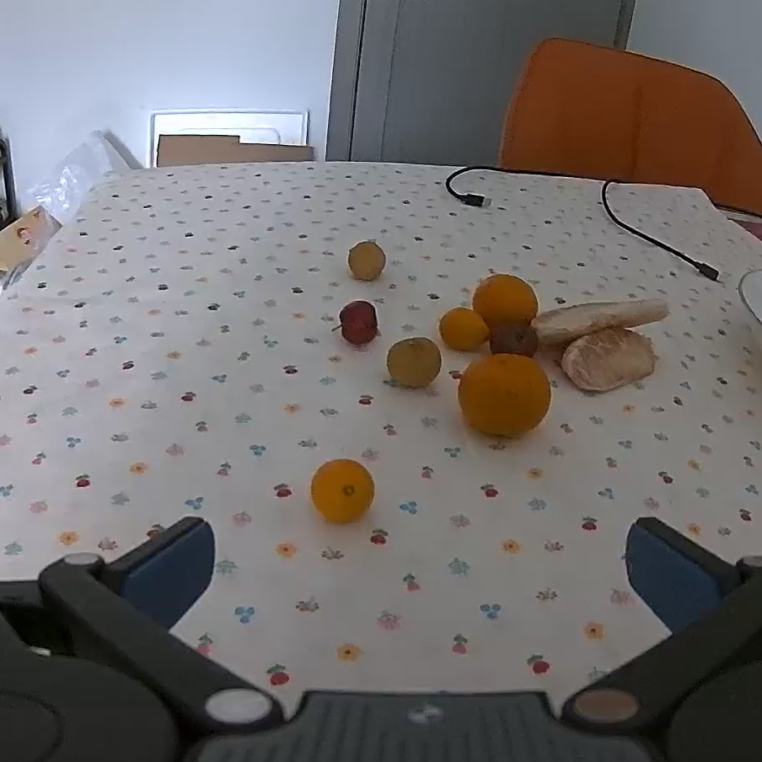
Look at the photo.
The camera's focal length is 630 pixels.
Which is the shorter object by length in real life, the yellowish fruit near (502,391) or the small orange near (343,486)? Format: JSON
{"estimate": "small orange"}
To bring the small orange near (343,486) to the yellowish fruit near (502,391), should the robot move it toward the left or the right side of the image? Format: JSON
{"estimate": "right"}
